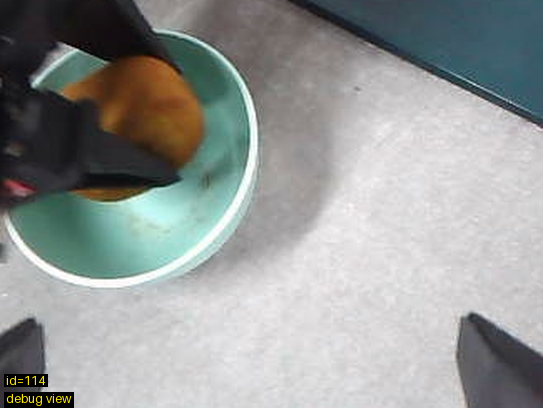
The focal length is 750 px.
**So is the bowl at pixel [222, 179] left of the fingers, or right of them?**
left

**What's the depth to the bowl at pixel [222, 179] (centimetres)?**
roughly 35.9 cm

